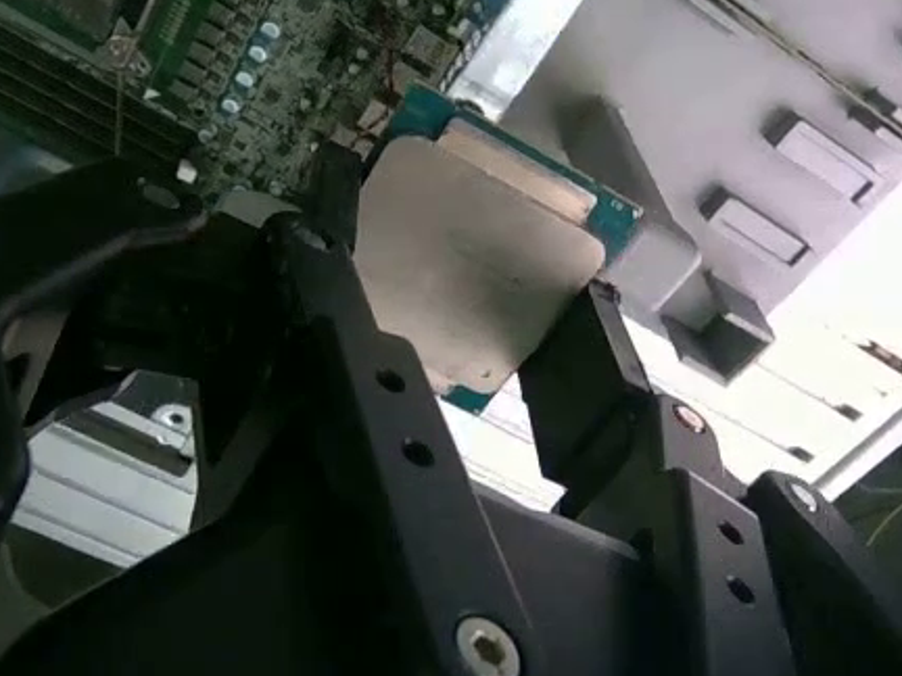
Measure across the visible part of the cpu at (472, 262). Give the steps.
True size ≈ 4.1 cm
Opposite edges: (359, 198), (560, 312)
Apparent size = √((560 - 359)² + (312 - 198)²) = 231 px
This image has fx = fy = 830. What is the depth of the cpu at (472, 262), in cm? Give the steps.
Distance = focal length · true size / apparent size = 830 · 4.1 / 231 = 14.7 cm
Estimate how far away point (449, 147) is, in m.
0.132
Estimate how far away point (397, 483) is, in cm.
7.2
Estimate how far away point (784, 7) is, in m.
0.370
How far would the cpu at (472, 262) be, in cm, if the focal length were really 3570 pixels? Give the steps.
Distance = focal length · true size / apparent size = 3570 · 4.1 / 231 = 63.4 cm
